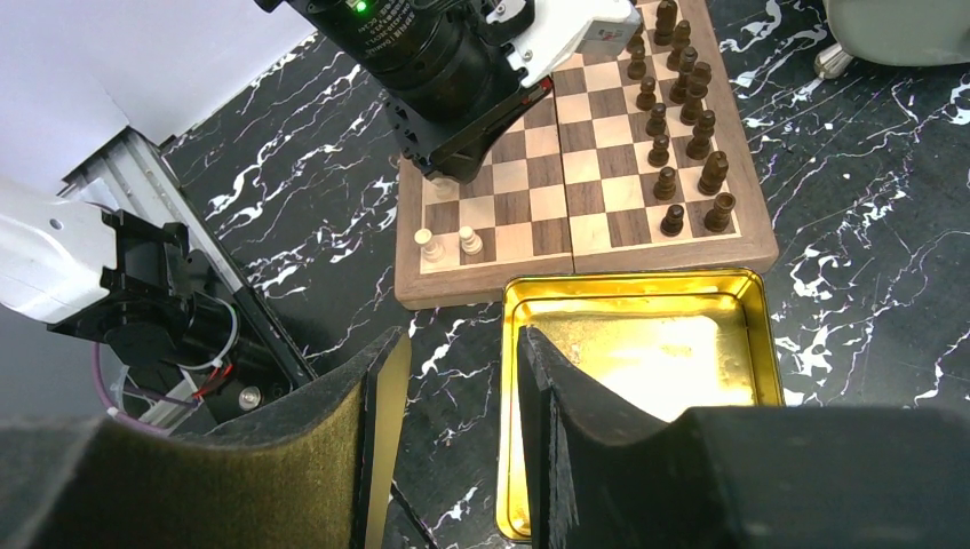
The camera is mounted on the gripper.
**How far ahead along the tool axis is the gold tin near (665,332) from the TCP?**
Approx. 11.8 centimeters.

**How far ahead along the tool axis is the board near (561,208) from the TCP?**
Approx. 21.4 centimeters.

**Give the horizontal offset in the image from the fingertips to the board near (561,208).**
Probably 7.0 centimeters right.

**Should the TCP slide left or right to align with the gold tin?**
Right, judging by the image.

